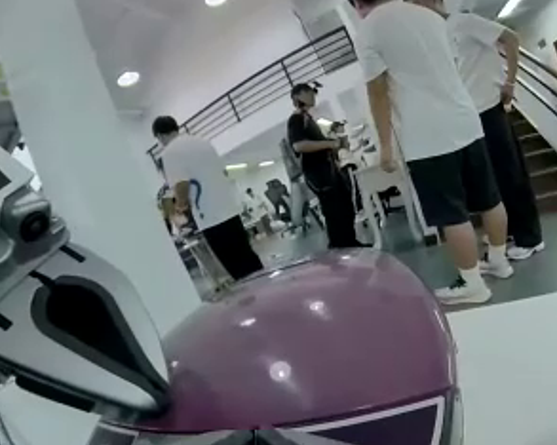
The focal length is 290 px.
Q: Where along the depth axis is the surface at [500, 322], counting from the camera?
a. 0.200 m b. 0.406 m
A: b.
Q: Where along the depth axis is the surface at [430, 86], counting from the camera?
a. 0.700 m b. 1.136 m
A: b.
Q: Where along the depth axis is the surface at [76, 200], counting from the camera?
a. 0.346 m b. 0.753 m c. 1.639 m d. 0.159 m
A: b.
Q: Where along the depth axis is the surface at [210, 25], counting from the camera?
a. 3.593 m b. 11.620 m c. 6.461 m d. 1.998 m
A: c.
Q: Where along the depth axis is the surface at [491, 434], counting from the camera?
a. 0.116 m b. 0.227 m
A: b.
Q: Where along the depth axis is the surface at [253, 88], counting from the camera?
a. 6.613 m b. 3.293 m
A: a.
